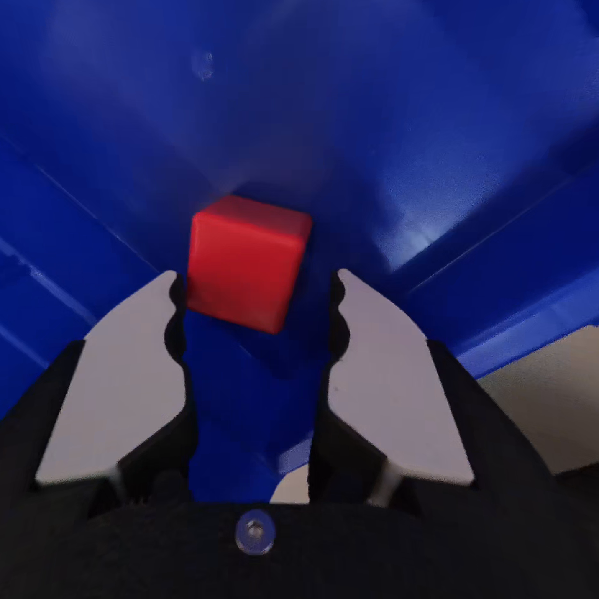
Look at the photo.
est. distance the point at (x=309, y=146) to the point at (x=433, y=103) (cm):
5
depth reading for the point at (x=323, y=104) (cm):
13
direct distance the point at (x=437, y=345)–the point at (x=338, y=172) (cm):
9
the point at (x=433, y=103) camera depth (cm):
13
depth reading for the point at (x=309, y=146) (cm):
14
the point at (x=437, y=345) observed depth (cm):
9
